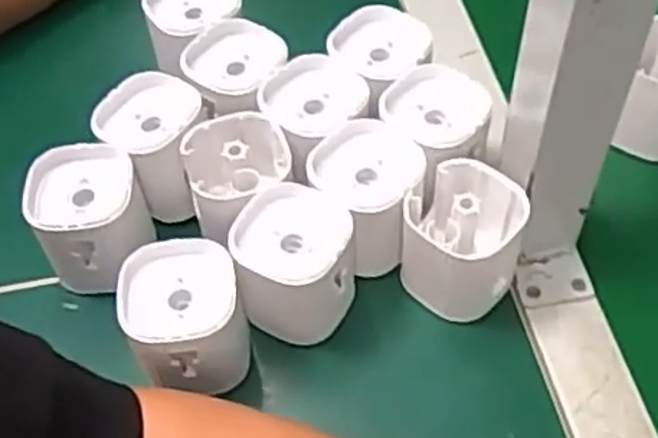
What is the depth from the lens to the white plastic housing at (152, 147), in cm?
49.0
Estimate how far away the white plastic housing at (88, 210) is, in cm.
46.3
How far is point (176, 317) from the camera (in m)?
0.398
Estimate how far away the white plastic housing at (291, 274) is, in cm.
44.6
